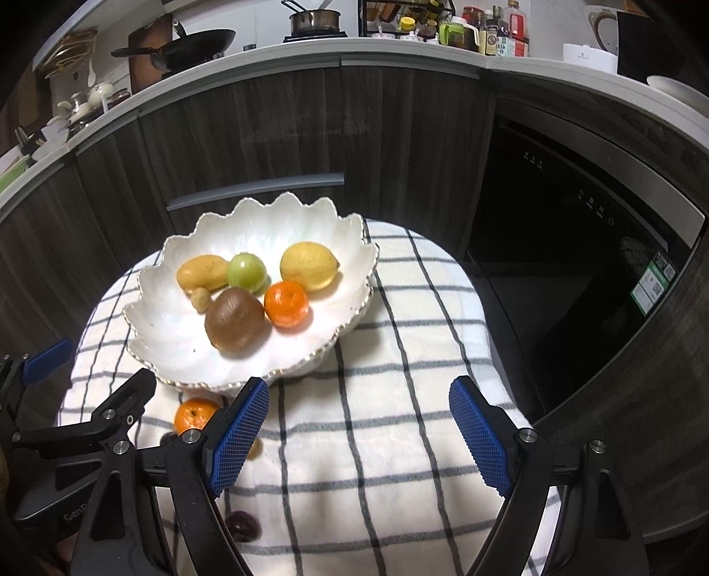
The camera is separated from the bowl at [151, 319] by 25 centimetres.
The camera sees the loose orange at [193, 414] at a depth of 18 centimetres.
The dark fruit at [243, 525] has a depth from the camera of 14 centimetres.
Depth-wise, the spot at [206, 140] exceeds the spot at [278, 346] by 31 centimetres.
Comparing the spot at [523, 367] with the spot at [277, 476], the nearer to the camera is the spot at [277, 476].
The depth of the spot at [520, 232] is 55 centimetres.
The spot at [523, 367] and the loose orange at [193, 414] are 68 centimetres apart.
